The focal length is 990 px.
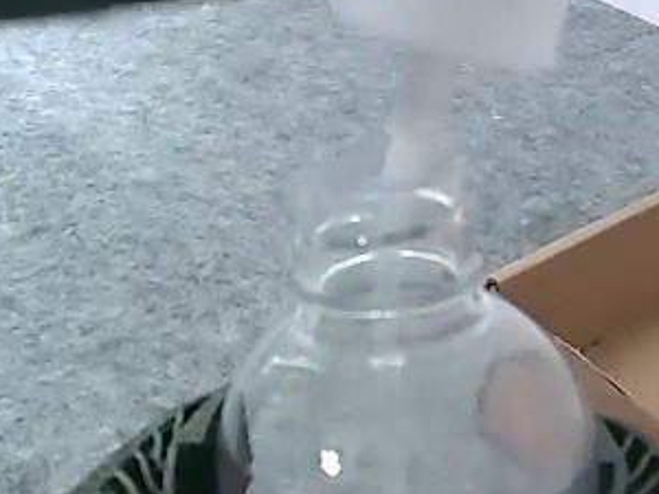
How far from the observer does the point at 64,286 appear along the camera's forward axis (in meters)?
0.32

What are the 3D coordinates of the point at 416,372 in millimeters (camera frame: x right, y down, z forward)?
(9, 13, 105)

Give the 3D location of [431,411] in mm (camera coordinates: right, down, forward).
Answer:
(11, 17, 105)

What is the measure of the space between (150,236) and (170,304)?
34mm

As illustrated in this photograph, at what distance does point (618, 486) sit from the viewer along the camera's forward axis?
0.353ft

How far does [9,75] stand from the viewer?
41.4 cm

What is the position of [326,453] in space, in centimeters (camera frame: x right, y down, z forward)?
(0.0, 2.2, 10.8)

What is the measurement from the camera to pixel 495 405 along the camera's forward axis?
0.11 metres

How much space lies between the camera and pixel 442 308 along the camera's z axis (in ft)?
0.34

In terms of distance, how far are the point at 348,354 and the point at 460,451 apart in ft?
0.05

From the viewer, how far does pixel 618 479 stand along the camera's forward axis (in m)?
0.11

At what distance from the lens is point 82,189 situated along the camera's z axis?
14.17 inches

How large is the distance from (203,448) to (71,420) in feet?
0.58

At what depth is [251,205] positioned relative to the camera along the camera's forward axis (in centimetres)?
35.5

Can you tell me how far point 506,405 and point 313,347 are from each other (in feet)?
0.07

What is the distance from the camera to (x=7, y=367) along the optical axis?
300 mm
